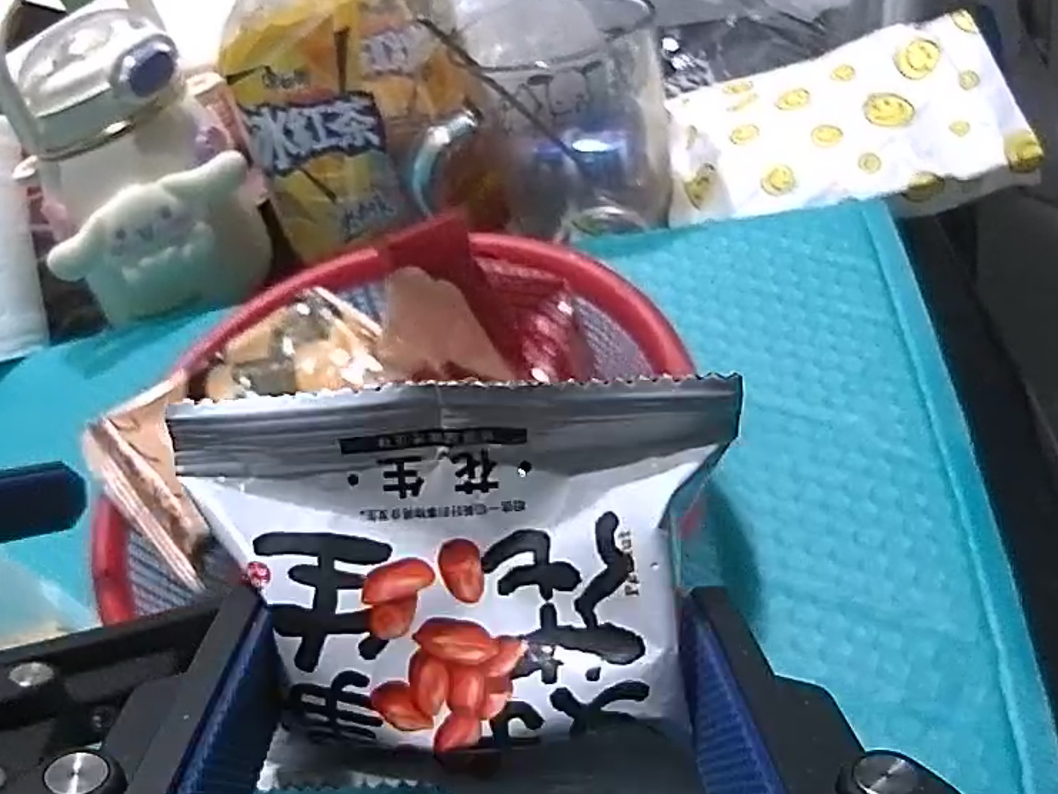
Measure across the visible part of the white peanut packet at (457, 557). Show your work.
True size ≈ 4.7 cm
Opposite edges: (453, 385), (462, 752)
Size in pixels = √((462 - 453)² + (752 - 385)²) = 367 px
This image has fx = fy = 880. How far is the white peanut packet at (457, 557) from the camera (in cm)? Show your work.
Depth = focal length × true size / size in pixels = 880 × 4.7 / 367 = 11.3 cm
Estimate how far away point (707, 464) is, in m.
0.110
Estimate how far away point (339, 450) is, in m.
0.115
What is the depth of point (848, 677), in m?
0.207
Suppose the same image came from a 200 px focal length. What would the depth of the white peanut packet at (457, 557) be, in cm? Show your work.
Depth = focal length × true size / size in pixels = 200 × 4.7 / 367 = 2.6 cm
